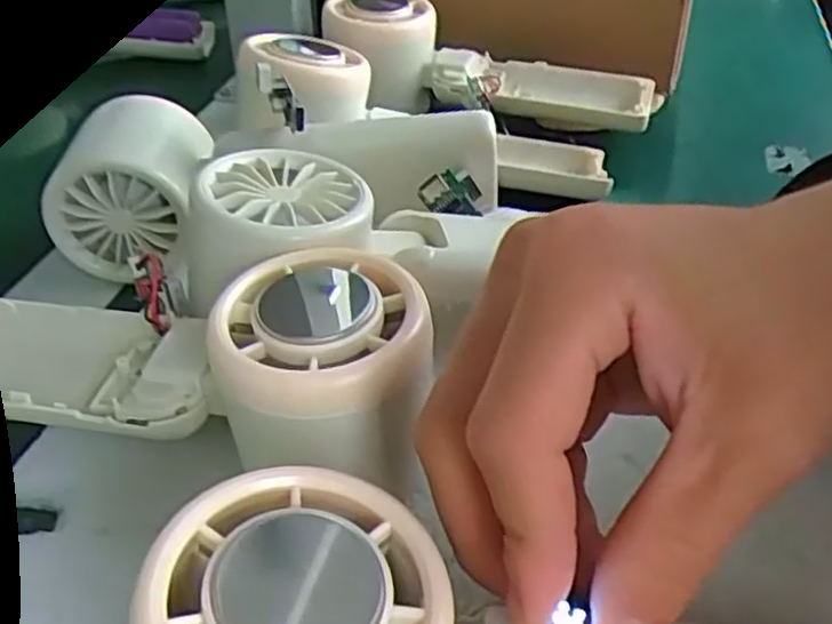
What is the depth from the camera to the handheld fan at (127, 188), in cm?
31.8
